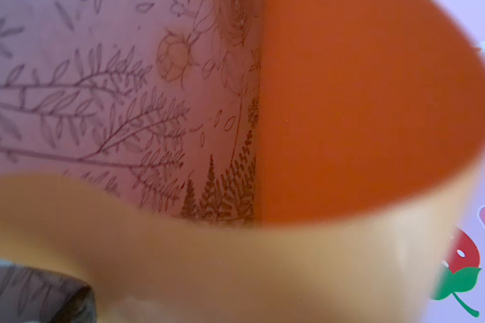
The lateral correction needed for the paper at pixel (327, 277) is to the right.
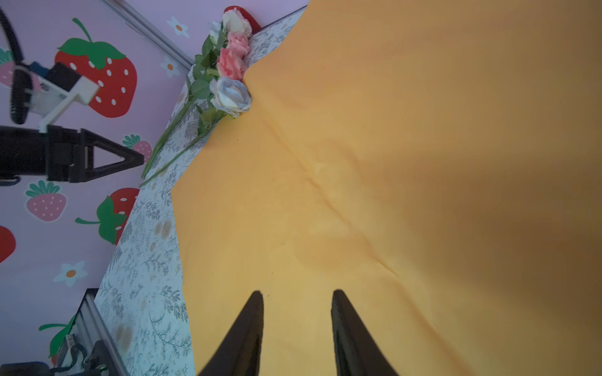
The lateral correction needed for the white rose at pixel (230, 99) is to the left.
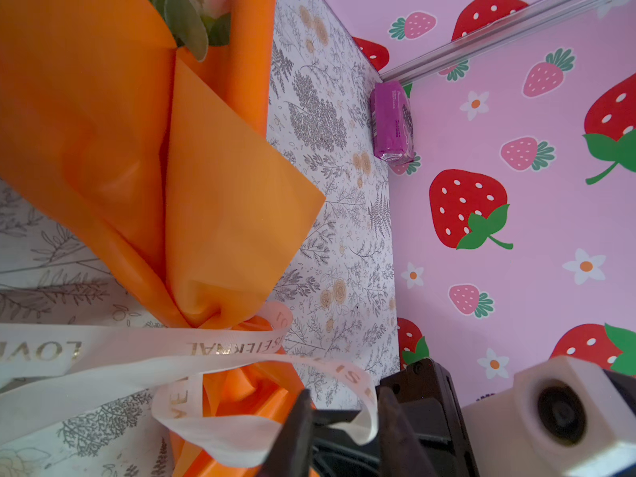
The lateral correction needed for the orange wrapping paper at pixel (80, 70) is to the left.
